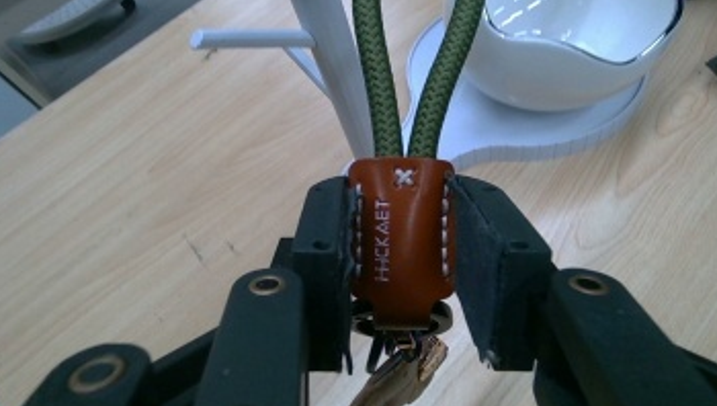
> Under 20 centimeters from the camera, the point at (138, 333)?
no
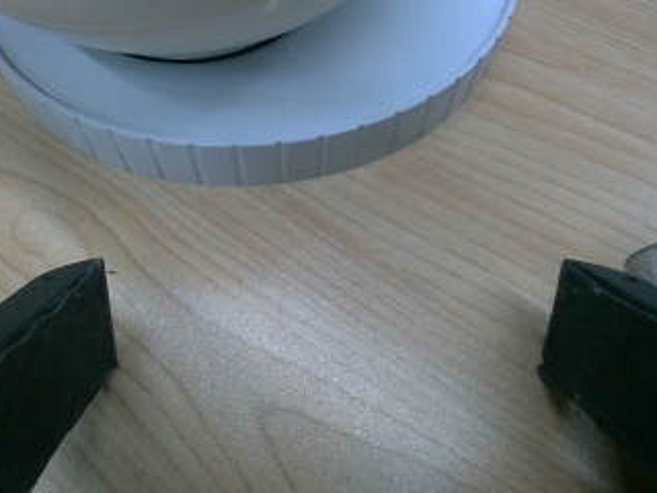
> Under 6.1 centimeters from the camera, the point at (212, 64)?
no
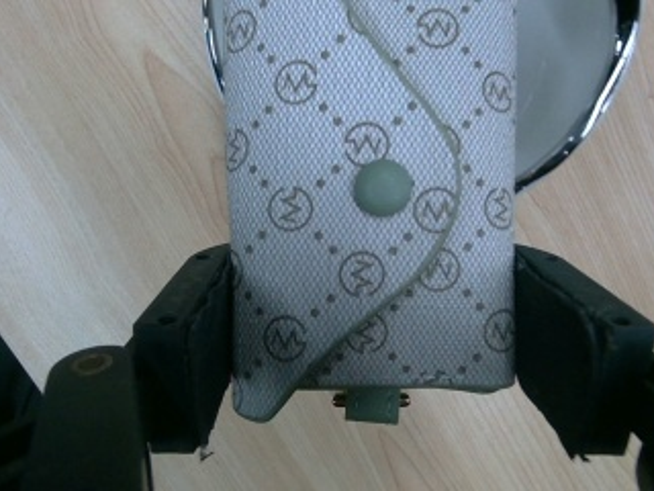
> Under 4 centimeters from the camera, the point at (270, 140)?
no
